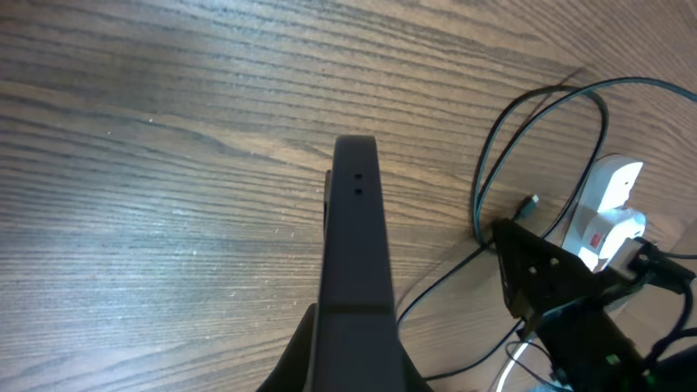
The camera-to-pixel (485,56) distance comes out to 25.2 cm.
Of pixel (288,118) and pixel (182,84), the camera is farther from pixel (288,118).
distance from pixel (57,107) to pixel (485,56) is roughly 25.5 cm
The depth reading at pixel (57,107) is 15.7 cm.
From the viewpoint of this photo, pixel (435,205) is 30.7 cm away.
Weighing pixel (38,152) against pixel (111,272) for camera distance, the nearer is pixel (38,152).
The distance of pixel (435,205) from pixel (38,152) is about 26.3 cm.
